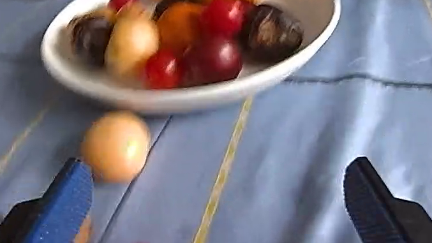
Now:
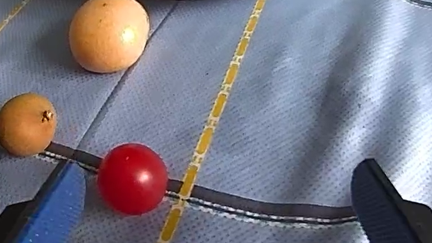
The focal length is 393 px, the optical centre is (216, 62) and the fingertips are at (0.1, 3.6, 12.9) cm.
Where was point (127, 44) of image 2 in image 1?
[131, 157]
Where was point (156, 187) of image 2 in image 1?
out of view
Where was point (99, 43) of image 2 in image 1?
[108, 157]
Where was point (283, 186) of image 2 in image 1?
out of view
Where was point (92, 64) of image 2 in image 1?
[103, 176]
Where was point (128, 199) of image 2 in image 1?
out of view
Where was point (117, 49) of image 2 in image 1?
[123, 162]
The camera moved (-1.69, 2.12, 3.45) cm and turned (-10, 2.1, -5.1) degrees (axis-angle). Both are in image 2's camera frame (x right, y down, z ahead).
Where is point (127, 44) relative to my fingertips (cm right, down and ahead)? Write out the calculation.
In image 1: (131, 157)
Lens distortion: too large to triangulate
Estimated depth: about 18.7 cm
Right of the camera = (x - centre x) * depth / focal length = (127 - 216) * 18.7 / 393 = -4.2 cm
Down from the camera = (y - centre y) * depth / focal length = (44 - 62) * 18.7 / 393 = -0.9 cm
Offset = (right, down, depth) - fingertips = (-4.2, -0.9, 18.7) - (0.1, 3.6, 12.9) = (-4.3, -4.5, 5.8) cm
Between the fingers? no
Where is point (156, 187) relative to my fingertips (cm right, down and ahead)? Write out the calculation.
In image 1: out of view, so can't triangulate
Estimated depth: about 13.5 cm
Right of the camera: about -2.2 cm
Down from the camera: about 4.5 cm
Offset = (right, down, depth) - fingertips = (-2.2, 4.5, 13.5) - (0.1, 3.6, 12.9) = (-2.3, 0.9, 0.6) cm
Between the fingers? maybe
